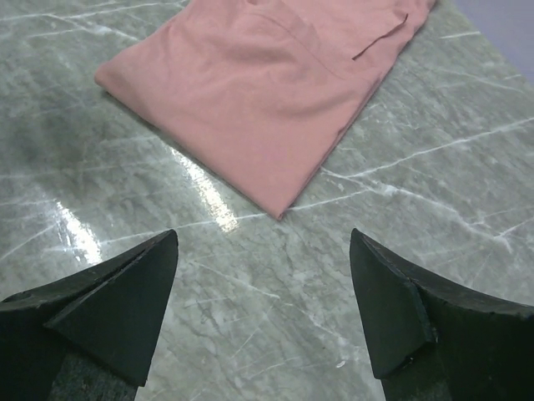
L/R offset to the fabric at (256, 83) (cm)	left 1.6
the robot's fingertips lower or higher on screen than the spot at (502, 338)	higher
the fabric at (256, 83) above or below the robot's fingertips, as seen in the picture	above
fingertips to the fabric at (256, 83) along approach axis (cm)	25.3
